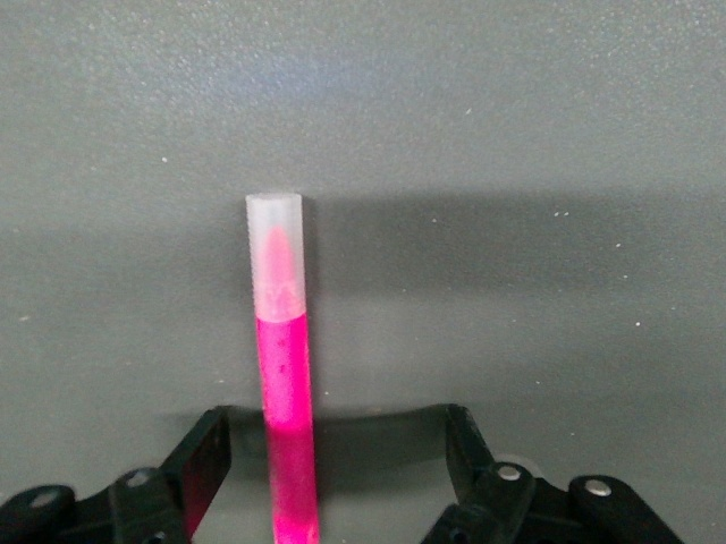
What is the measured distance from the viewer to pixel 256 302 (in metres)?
0.134

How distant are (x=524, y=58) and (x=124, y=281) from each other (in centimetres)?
13.6

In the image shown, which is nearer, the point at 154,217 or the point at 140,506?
the point at 140,506

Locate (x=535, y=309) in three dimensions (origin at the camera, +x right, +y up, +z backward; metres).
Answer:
(0.054, -0.011, -0.140)

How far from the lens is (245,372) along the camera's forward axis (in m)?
0.149

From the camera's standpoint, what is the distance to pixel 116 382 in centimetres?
15.0

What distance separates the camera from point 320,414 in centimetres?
15.4

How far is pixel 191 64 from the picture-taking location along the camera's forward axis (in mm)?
119

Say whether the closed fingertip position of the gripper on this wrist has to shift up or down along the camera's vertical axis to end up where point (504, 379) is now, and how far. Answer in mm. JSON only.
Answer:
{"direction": "up", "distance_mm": 28}

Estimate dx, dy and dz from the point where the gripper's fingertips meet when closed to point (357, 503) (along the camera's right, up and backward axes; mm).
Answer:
(7, -24, -2)

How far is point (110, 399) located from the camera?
0.153 metres

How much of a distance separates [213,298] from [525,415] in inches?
4.45

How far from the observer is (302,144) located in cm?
12.5

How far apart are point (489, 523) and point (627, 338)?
0.090m

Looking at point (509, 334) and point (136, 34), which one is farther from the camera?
point (509, 334)

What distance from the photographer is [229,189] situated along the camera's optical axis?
0.425ft

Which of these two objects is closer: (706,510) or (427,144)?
(427,144)

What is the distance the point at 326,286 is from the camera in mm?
139

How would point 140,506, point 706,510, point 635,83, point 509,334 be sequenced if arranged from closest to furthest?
point 140,506 < point 635,83 < point 509,334 < point 706,510

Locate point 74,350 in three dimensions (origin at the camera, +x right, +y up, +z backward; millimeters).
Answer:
(-98, -25, -147)

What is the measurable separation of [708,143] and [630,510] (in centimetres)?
10.2

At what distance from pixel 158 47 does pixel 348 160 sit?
5.9cm

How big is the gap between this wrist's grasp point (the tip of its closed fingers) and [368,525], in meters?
0.036

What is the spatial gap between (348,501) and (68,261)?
128 mm

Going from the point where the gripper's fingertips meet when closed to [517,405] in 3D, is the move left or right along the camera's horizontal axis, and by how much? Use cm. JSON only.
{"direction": "right", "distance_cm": 6.3}

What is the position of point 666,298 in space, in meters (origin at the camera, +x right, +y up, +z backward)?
(0.095, -0.007, -0.139)

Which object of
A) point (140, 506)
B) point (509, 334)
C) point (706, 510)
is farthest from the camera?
point (706, 510)
